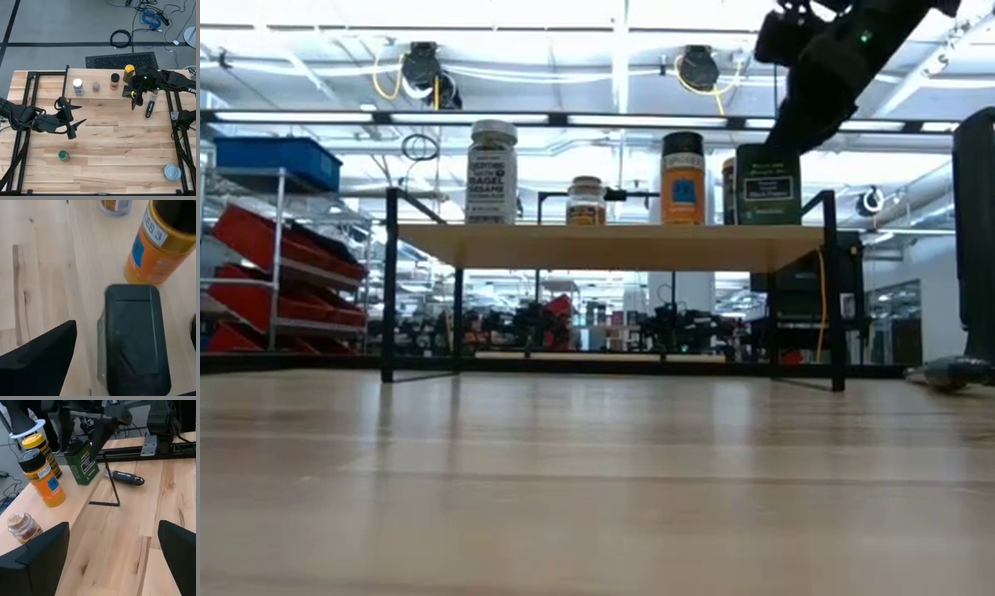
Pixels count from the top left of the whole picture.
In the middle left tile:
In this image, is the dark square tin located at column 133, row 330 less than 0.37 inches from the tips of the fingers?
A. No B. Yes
A
